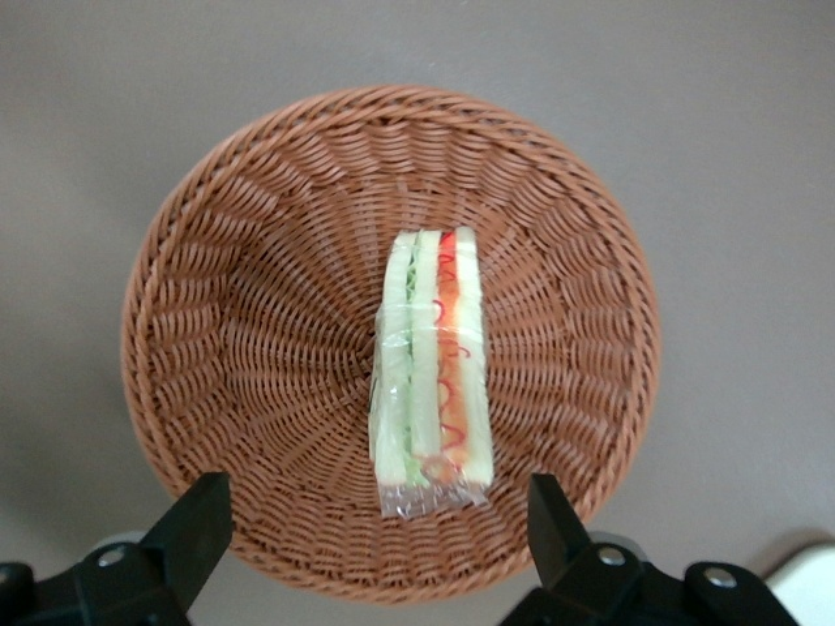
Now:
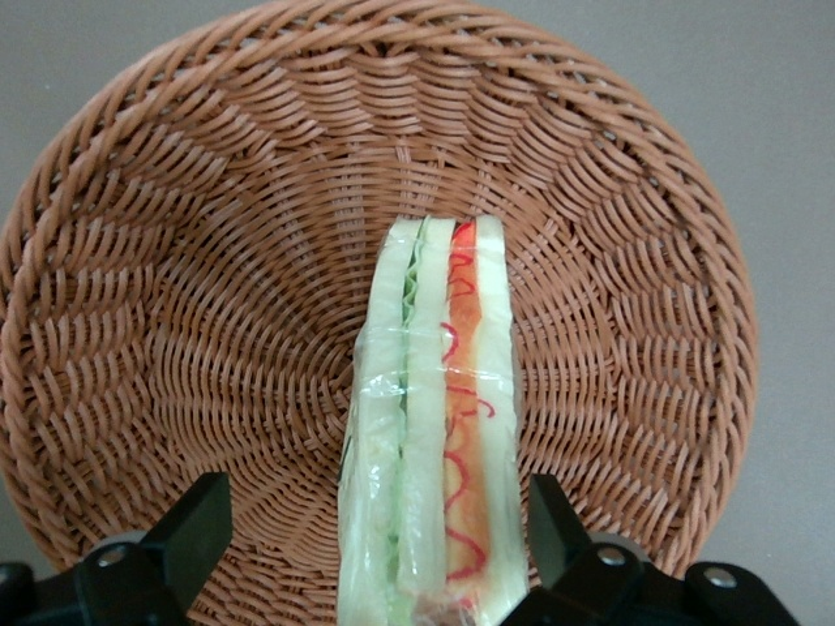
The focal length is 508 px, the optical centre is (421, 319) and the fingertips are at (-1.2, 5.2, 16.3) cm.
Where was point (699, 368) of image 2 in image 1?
[620, 327]
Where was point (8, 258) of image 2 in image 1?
[141, 272]
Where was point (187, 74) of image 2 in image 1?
[258, 146]
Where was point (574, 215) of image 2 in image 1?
[527, 223]
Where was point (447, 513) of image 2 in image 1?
[441, 414]
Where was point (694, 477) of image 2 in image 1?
[623, 406]
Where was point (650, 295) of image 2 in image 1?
[584, 277]
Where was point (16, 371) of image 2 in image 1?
[145, 349]
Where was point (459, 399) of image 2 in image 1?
[446, 347]
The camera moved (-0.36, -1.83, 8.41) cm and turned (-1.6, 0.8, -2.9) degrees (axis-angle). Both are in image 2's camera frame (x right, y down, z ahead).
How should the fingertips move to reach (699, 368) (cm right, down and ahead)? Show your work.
In image 1: (620, 327)
Lens distortion: small
Without the rotation = (620, 327) rotated by (1.6, -0.8, 2.9) degrees = (612, 323)
Parallax in x = 612 - 699 = -87 px
Pixels from centre = 612 - 421 = 191 px
Depth = (focal length * move right - pixels from centre * move ahead) / parallax = (508 * (-0.36) - 191 * 8.41) / (-87) = (-182.88 - 1606.31) / (-87) = -1789.19 / (-87) = 20.6 cm
Right of the camera = (x - centre x) * depth / focal length = (699 - 421) * 20.6 / 508 = 11.3 cm
Down from the camera = (y - centre y) * depth / focal length = (368 - 319) * 20.6 / 508 = 2.0 cm
From the fingertips = (right, down, depth) - fingertips = (11.3, 2.0, 20.6) - (-1.2, 5.2, 16.3) = (12.5, -3.2, 4.3) cm
Would closing now pinch that exact spot? no
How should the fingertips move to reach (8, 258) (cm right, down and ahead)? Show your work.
In image 1: (141, 272)
Lens distortion: small
Without the rotation = (141, 272) rotated by (1.6, -0.8, 2.9) degrees = (134, 243)
Parallax in x = 134 - 8 = 126 px
Pixels from centre = 134 - 421 = -287 px
Depth = (focal length * move right - pixels from centre * move ahead) / parallax = (508 * (-0.36) - (-287) * 8.41) / 126 = (-182.88 - (-2413.67)) / 126 = 2230.79 / 126 = 17.7 cm
Right of the camera = (x - centre x) * depth / focal length = (8 - 421) * 17.7 / 508 = -14.4 cm
Down from the camera = (y - centre y) * depth / focal length = (258 - 319) * 17.7 / 508 = -2.1 cm
From the fingertips = (right, down, depth) - fingertips = (-14.4, -2.1, 17.7) - (-1.2, 5.2, 16.3) = (-13.2, -7.3, 1.4) cm
Would closing now pinch that exact spot? no
